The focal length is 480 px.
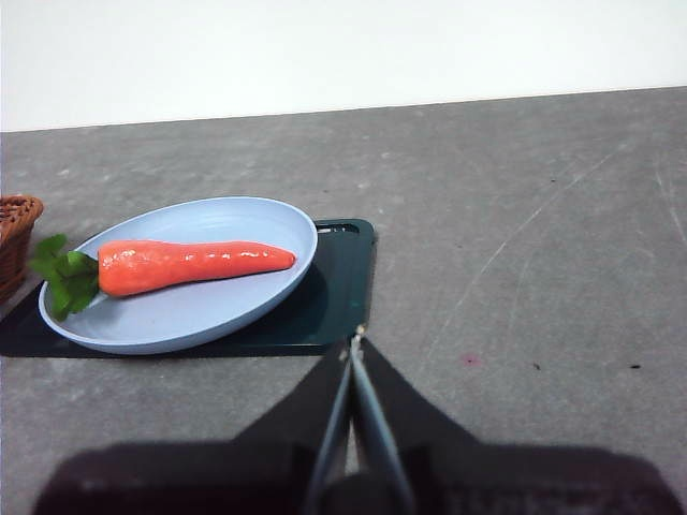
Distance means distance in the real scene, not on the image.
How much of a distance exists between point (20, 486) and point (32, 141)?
662 mm

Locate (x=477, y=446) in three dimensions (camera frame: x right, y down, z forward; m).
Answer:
(0.015, 0.023, 0.058)

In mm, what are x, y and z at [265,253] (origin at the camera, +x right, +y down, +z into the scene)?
(-64, -2, 359)

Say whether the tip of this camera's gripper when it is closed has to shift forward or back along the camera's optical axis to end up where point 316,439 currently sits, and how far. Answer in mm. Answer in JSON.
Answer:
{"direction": "back", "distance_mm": 44}

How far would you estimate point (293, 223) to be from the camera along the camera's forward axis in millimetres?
392

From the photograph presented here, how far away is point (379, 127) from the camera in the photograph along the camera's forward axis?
0.643 meters

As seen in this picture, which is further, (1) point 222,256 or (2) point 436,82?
(2) point 436,82

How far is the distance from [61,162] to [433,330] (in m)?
0.580

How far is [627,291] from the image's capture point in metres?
0.319

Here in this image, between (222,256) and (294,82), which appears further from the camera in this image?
(294,82)

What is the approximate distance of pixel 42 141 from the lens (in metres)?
0.736

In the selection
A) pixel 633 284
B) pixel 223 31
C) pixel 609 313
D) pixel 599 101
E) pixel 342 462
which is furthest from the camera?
pixel 223 31

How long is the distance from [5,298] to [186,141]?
0.350m

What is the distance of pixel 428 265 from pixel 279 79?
0.461m

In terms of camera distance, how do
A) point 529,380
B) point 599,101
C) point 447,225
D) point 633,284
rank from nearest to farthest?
1. point 529,380
2. point 633,284
3. point 447,225
4. point 599,101

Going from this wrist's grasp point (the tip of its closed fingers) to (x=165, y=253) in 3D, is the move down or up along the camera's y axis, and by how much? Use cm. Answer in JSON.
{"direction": "up", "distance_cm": 3.1}

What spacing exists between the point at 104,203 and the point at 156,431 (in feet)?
1.112

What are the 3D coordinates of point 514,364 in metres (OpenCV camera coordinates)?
(0.093, 0.062, 0.277)

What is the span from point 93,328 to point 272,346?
5.00 inches

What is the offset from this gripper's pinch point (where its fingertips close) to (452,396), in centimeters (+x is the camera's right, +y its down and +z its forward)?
(5.3, 4.6, 13.9)

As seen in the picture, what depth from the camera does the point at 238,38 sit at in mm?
682

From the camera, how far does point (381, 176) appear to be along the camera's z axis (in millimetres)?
510

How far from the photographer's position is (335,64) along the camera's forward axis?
0.688 m

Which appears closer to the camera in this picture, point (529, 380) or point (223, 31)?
point (529, 380)

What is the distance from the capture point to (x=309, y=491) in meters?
0.071

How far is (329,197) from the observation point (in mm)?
481

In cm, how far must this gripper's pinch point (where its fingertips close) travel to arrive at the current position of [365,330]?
19.1
